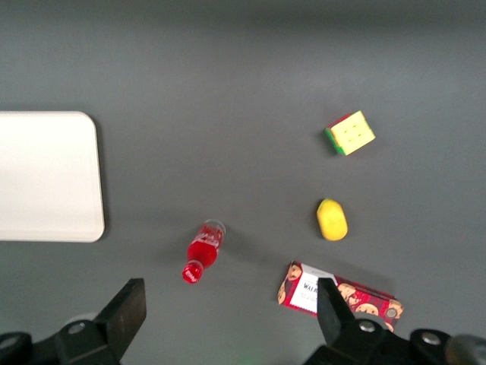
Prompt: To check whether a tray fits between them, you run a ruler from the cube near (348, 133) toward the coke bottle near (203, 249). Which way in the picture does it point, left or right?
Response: left

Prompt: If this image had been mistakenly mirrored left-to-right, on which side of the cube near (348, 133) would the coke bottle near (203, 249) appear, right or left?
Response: right

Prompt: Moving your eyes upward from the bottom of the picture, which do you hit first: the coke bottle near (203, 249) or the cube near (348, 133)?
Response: the coke bottle

